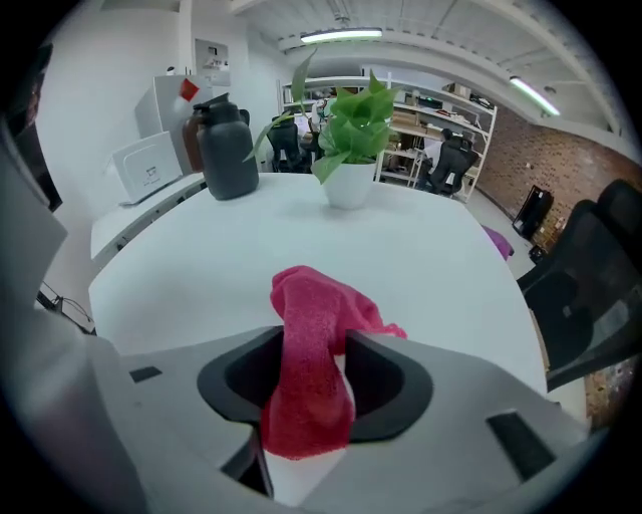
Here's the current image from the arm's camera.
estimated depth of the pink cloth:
7.9 centimetres
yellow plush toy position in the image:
No yellow plush toy in view
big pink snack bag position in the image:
Not in the image
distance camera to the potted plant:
18.6 centimetres
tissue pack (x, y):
No tissue pack in view
